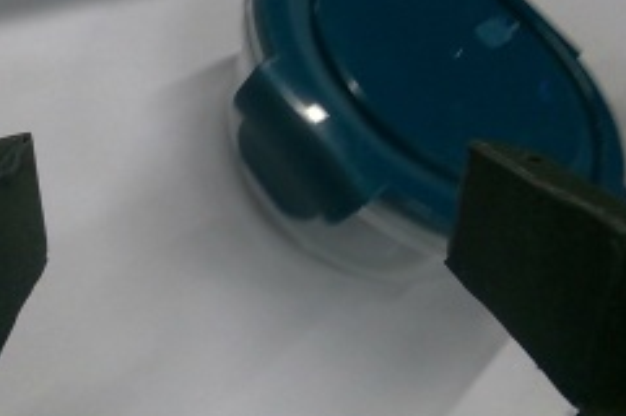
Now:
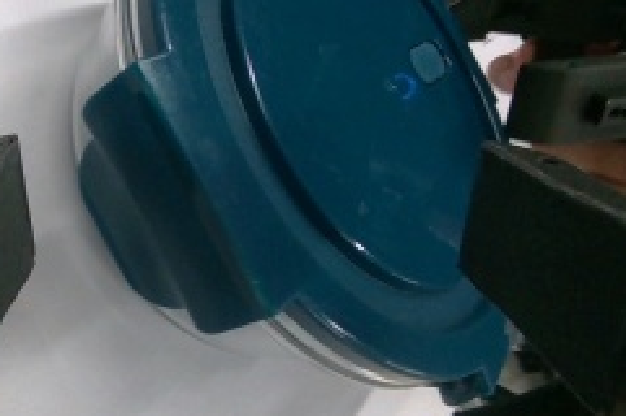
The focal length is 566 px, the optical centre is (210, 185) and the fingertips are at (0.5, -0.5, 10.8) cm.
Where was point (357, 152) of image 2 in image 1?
[430, 101]
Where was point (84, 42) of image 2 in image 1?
[228, 81]
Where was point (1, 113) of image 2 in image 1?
[179, 134]
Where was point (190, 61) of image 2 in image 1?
[295, 60]
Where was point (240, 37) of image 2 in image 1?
[327, 43]
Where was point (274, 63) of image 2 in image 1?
[356, 55]
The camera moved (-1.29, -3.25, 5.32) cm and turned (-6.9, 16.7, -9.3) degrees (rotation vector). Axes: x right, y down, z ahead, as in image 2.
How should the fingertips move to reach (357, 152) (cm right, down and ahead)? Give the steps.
Match in image 1: (430, 101)
Lens distortion: small
Without the rotation = (430, 101) rotated by (6.9, -16.7, 9.3) degrees = (273, 60)
Parallax in y = 60 - 152 = -92 px
Pixels from centre = 60 - 185 = -125 px
Depth = (focal length * move down - pixels from centre * move ahead) / parallax = (566 * (-3.25) - (-125) * 5.32) / (-92) = (-1839.5 - (-665)) / (-92) = -1174.5 / (-92) = 12.8 cm
Right of the camera = (x - centre x) * depth / focal length = (357 - 210) * 12.8 / 566 = 3.3 cm
Down from the camera = (y - centre y) * depth / focal length = (152 - 185) * 12.8 / 566 = -0.7 cm
Offset = (right, down, depth) - fingertips = (3.3, -0.7, 12.8) - (0.5, -0.5, 10.8) = (2.8, -0.2, 2.0) cm
Between the fingers? no
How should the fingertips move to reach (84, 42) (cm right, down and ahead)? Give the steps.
Match in image 1: (228, 81)
Lens distortion: small
Without the rotation = (228, 81) rotated by (6.9, -16.7, 9.3) degrees = (82, -5)
Parallax in y = -5 - 42 = -47 px
Pixels from centre = -5 - 185 = -190 px
Depth = (focal length * move down - pixels from centre * move ahead) / parallax = (566 * (-3.25) - (-190) * 5.32) / (-47) = (-1839.5 - (-1010.8)) / (-47) = -828.7 / (-47) = 17.6 cm
Right of the camera = (x - centre x) * depth / focal length = (84 - 210) * 17.6 / 566 = -3.9 cm
Down from the camera = (y - centre y) * depth / focal length = (42 - 185) * 17.6 / 566 = -4.4 cm
Offset = (right, down, depth) - fingertips = (-3.9, -4.4, 17.6) - (0.5, -0.5, 10.8) = (-4.4, -3.9, 6.8) cm
Between the fingers? no
